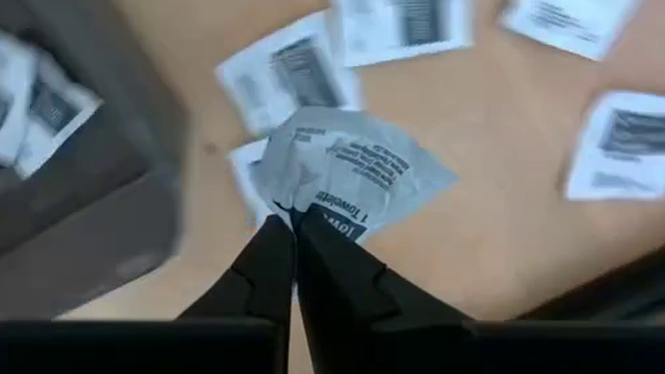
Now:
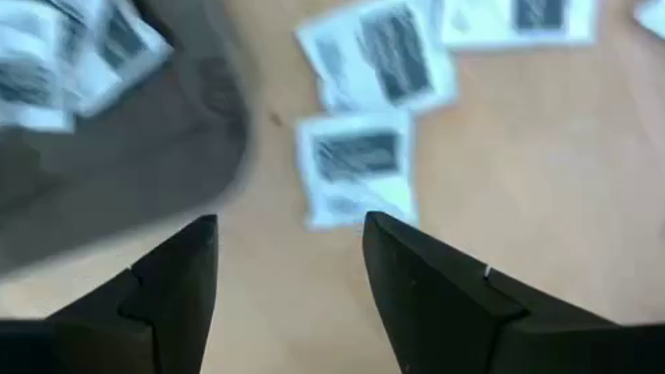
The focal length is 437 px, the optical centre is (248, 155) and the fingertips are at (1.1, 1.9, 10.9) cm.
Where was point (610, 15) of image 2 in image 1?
[482, 22]
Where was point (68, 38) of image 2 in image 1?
out of view
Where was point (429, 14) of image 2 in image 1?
[329, 42]
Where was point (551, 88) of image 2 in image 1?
[443, 88]
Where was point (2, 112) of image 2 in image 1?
out of view
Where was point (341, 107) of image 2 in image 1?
[267, 130]
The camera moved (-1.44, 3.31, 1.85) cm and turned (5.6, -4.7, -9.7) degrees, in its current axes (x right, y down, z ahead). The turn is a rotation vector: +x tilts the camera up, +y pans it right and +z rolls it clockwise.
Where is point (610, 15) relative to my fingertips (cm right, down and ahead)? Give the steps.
In image 1: (482, 22)
Lens distortion: small
Without the rotation = (482, 22) rotated by (-5.6, 4.7, 9.7) degrees = (541, 107)
Parallax in y = 107 - 15 = 92 px
Pixels from centre = 107 - 155 = -48 px
Depth = (focal length · move down - pixels from centre · move ahead) / parallax = (437 · 3.31 - (-48) · 1.85) / 92 = (1446.47 - (-88.8)) / 92 = 1535.27 / 92 = 16.7 cm
Right of the camera ≈ 14.0 cm
Down from the camera ≈ -5.4 cm
From the fingertips = (right, down, depth) - fingertips = (14.0, -5.4, 16.7) - (1.1, 1.9, 10.9) = (12.9, -7.3, 5.8) cm
Between the fingers? no
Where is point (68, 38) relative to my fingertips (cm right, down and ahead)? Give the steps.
In image 1: out of view, so can't triangulate
Estimated depth ≈ 18.7 cm
Right of the camera = (x - centre x) · depth / focal length = (68 - 248) · 18.7 / 437 = -7.7 cm
Down from the camera = (y - centre y) · depth / focal length = (38 - 155) · 18.7 / 437 = -5.0 cm
From the fingertips = (right, down, depth) - fingertips = (-7.7, -5.0, 18.7) - (1.1, 1.9, 10.9) = (-8.8, -6.9, 7.8) cm
Between the fingers? no
